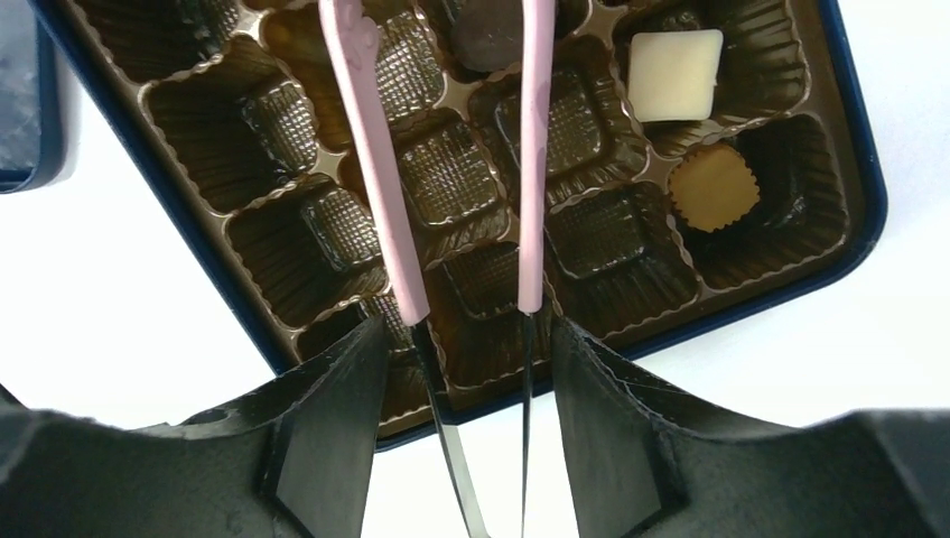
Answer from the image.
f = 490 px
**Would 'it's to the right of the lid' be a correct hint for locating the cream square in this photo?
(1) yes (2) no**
1

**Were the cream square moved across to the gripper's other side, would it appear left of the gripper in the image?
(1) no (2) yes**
2

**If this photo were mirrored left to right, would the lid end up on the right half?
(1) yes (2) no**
1

